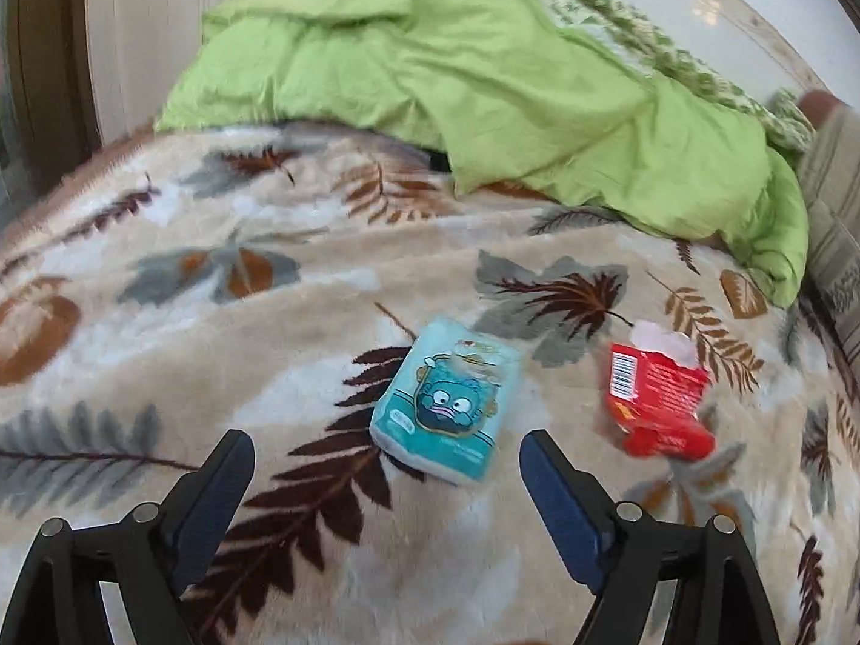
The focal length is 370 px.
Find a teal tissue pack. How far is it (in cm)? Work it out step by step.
Pixel: (438, 416)
Endpoints: (394, 377), (501, 423)
Span in pixels = sqrt((501 - 394)^2 + (423 - 377)^2) = 116 px
Real span: about 5.3 cm
Depth = focal length * real span / span in pixels = 370 * 5.3 / 116 = 16.9 cm
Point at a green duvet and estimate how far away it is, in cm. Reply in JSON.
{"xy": [438, 50], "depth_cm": 31.3}
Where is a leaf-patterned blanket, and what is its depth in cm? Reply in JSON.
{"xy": [253, 280], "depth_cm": 22.8}
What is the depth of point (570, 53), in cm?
32.5
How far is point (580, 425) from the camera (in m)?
0.184
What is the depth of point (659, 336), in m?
0.196
